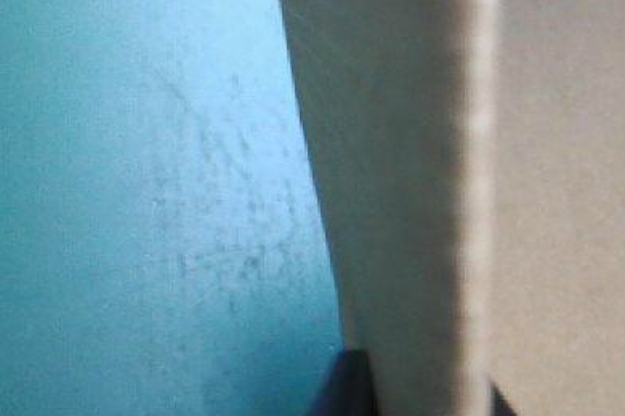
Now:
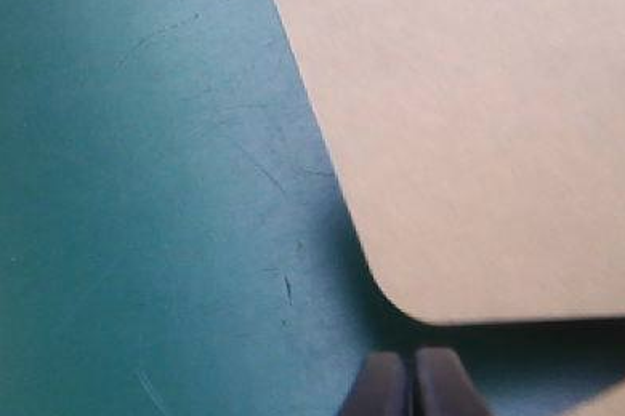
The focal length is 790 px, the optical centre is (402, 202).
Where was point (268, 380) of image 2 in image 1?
out of view
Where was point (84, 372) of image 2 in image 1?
out of view
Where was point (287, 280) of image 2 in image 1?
out of view
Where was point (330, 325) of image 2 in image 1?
out of view
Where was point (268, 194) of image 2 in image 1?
out of view
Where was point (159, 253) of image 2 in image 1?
out of view
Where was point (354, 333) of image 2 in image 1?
out of view
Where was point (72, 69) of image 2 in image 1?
out of view
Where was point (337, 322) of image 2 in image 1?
out of view
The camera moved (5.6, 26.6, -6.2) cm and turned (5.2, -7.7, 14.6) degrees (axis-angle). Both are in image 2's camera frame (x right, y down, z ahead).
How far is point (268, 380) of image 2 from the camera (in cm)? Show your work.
In image 1: out of view, so can't triangulate
Estimated depth ~ 26.7 cm
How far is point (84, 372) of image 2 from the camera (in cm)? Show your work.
In image 1: out of view, so can't triangulate
Estimated depth ~ 26.6 cm
